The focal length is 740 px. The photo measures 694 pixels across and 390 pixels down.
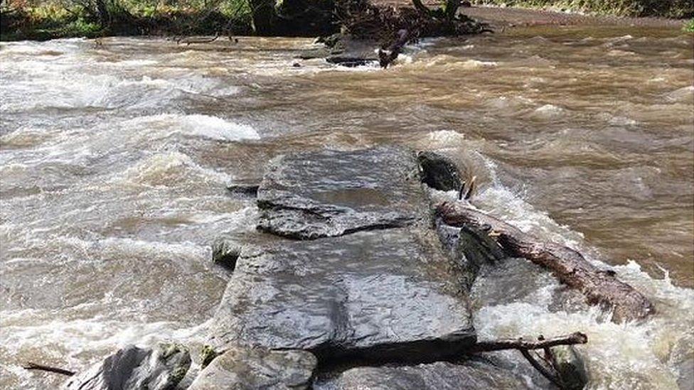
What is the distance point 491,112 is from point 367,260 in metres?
6.32

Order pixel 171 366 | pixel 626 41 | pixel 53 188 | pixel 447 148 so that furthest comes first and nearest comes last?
pixel 626 41
pixel 447 148
pixel 53 188
pixel 171 366

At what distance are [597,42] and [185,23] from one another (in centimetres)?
1172

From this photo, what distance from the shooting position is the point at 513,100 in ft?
35.2

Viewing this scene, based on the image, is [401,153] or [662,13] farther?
[662,13]

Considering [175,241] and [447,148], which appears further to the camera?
[447,148]

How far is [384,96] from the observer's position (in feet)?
37.2

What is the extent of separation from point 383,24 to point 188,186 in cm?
1310

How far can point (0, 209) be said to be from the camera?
19.8ft

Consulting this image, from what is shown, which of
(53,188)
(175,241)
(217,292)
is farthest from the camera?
(53,188)

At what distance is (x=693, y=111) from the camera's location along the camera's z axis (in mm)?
9750

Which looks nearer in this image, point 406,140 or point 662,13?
point 406,140

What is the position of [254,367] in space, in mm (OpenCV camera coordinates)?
(-393, 731, 3143)

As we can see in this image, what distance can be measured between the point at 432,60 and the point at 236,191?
992cm

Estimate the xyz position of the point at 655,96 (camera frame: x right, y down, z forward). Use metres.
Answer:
(4.52, -1.44, 10.87)

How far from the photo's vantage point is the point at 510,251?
496 cm

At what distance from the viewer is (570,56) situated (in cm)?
1561

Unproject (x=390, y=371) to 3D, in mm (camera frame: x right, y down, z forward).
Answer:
(189, 775, 3264)

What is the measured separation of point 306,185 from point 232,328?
2060 mm

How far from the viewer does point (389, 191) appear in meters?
5.27

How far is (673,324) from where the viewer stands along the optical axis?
160 inches

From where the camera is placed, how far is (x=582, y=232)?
5.80 metres

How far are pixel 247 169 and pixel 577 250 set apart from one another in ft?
10.8
